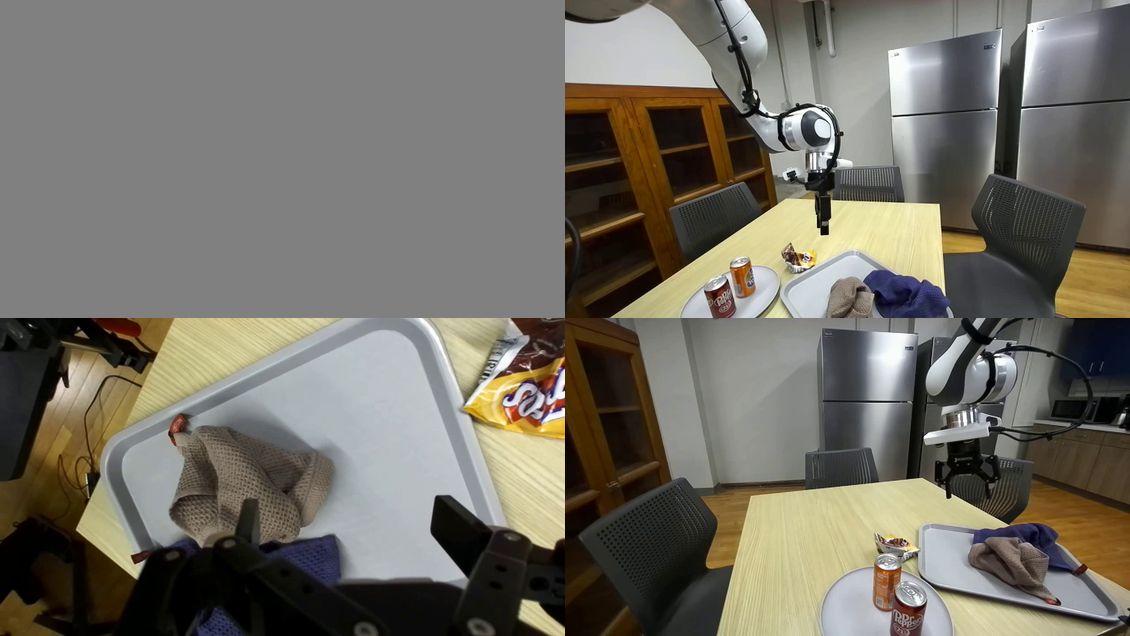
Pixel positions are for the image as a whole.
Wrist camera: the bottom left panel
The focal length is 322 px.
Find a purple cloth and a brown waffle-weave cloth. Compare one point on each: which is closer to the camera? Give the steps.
Purple cloth: pixel (317, 558), depth ≈ 35.3 cm
Brown waffle-weave cloth: pixel (247, 473), depth ≈ 29.1 cm
Depths: 29.1 < 35.3
Closer: brown waffle-weave cloth
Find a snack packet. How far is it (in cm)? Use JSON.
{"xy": [522, 393], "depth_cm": 26.9}
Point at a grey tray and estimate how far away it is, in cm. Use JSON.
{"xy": [375, 429], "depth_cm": 32.6}
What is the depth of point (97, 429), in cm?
131.4
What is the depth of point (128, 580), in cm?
141.6
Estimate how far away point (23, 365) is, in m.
0.34
